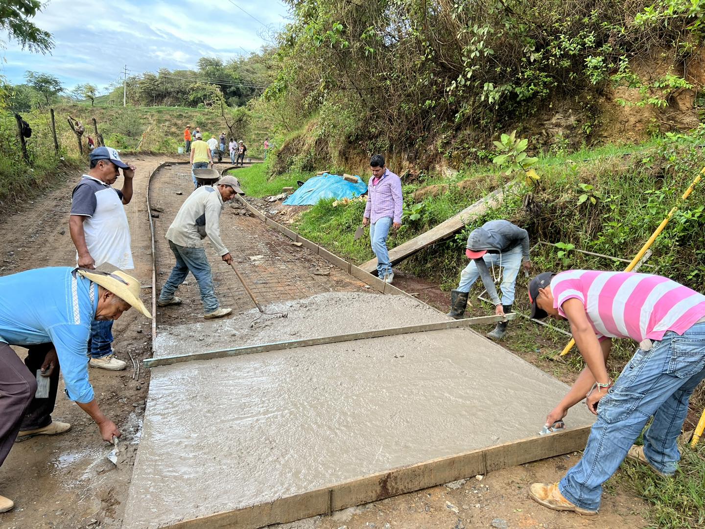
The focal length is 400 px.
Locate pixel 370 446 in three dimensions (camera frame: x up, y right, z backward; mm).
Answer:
(-1084, 109, -2398)

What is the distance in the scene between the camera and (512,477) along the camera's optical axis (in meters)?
2.39

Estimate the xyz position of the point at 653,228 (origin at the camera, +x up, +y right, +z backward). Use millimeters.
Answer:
(342, 2907, -3881)

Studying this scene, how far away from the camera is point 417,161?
340 inches

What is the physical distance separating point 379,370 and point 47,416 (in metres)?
2.26

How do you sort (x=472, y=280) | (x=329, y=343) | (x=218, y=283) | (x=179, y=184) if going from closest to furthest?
(x=329, y=343) < (x=472, y=280) < (x=218, y=283) < (x=179, y=184)

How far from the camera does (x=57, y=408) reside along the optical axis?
286 cm

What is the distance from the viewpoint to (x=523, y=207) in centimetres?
489

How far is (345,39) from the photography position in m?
9.06

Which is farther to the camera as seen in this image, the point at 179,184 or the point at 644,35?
the point at 179,184

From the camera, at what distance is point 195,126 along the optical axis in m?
35.2

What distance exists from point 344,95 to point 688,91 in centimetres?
703

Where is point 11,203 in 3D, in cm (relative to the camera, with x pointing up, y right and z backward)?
(125, -703, -828)

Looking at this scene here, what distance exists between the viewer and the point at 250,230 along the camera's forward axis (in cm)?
869

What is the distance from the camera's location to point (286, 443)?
7.87 ft

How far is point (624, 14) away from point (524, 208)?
3.37m

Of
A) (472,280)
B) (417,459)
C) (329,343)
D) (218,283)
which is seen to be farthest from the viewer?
(218,283)

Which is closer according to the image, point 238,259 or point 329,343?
point 329,343

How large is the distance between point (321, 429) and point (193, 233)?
2483mm

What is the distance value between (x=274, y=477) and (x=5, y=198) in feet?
30.5

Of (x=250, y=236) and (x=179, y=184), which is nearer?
(x=250, y=236)

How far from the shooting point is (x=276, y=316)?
14.3ft

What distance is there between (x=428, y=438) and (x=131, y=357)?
2680 millimetres
